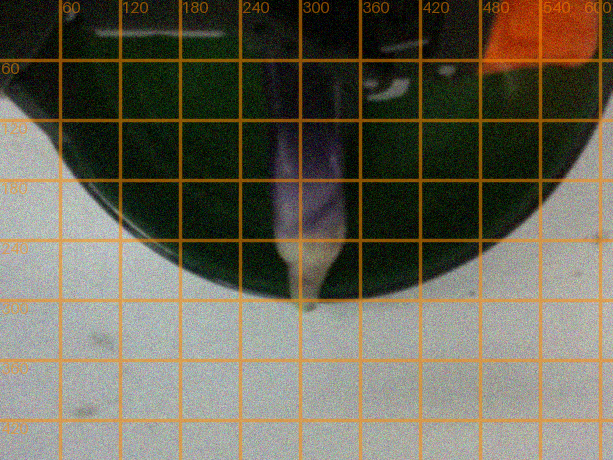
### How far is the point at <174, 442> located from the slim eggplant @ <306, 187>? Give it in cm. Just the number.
15.8

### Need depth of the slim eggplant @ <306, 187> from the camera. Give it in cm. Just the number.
20.3

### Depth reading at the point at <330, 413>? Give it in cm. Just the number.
28.2

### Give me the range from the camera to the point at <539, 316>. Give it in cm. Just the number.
26.8

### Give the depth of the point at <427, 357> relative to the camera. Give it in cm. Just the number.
27.4

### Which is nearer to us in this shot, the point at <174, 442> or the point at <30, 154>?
point at <30, 154>

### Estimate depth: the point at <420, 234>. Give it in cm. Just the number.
23.9

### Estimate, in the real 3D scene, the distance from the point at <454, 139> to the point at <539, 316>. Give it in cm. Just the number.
9.5

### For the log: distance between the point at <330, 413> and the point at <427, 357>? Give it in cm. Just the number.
5.4

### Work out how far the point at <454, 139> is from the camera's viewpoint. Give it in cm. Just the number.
23.8

